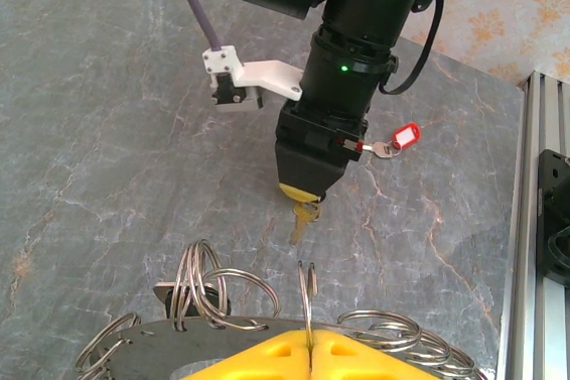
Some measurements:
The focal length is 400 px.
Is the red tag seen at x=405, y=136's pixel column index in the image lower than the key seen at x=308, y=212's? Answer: no
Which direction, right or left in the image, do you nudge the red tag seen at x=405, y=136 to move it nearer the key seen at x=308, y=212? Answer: left
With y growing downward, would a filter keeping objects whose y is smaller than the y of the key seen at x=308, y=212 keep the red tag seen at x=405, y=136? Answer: yes
